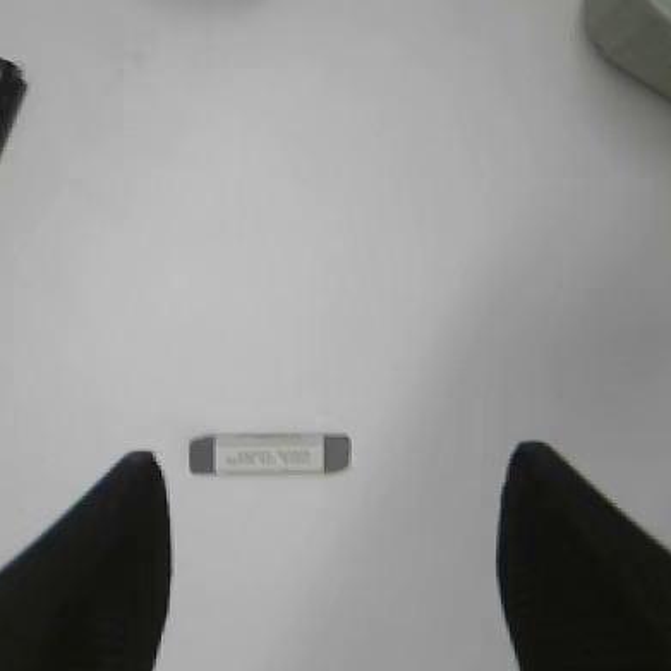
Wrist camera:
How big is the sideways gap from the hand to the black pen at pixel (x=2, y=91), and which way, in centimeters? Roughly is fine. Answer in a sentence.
The sideways correction needed to align the end effector with the black pen at pixel (x=2, y=91) is 13 centimeters left.
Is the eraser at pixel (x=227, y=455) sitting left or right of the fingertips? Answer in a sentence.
To grasp the eraser at pixel (x=227, y=455), the jaws have to slide left.
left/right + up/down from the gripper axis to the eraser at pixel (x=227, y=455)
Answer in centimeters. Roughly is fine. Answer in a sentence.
The in-plane displacement from the gripper axis to the eraser at pixel (x=227, y=455) amounts to 4 centimeters left and 11 centimeters down.
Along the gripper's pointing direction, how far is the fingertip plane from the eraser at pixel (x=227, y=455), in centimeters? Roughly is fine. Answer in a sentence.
The forward offset of the eraser at pixel (x=227, y=455) from the gripper's fingertips along the gripper's axis is 19 centimeters.
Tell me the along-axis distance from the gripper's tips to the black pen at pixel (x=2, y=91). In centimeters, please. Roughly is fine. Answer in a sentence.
Along the tool axis, the black pen at pixel (x=2, y=91) sits beyond the tool tip by 25 centimeters.
